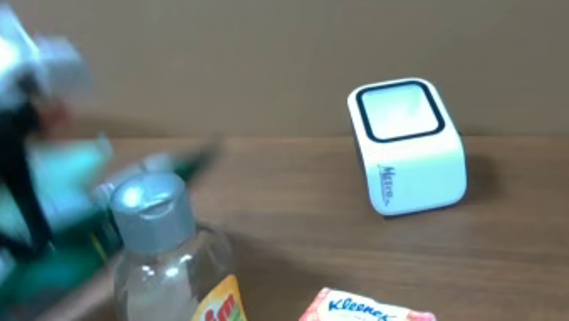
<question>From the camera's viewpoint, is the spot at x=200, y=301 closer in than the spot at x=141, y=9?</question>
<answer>yes</answer>
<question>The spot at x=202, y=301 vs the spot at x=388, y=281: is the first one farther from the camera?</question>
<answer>no</answer>
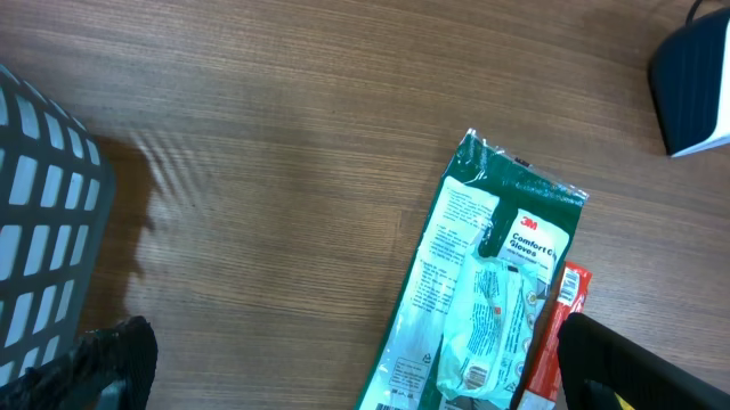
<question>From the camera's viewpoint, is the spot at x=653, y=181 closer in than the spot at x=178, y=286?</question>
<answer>no</answer>
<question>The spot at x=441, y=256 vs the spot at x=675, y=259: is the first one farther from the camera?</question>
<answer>no</answer>
